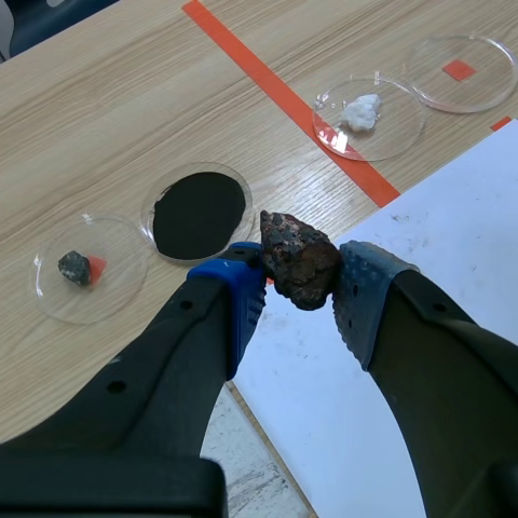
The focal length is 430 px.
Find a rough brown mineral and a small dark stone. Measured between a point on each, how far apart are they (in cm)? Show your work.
Rough brown mineral: at (298, 260), depth ≈ 13.9 cm
Small dark stone: at (72, 267), depth ≈ 30.4 cm
Offset in the image plane ≈ 14.9 cm
Depth offset = 30.4 − 13.9 = 16.5 cm
Straight-line distance = √(offset in the image plane² + depth offset²) = √(14.9² + 16.5²) = 22.2 cm
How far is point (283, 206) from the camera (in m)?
0.325
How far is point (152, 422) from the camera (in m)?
0.076
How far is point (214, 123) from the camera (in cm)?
37.2
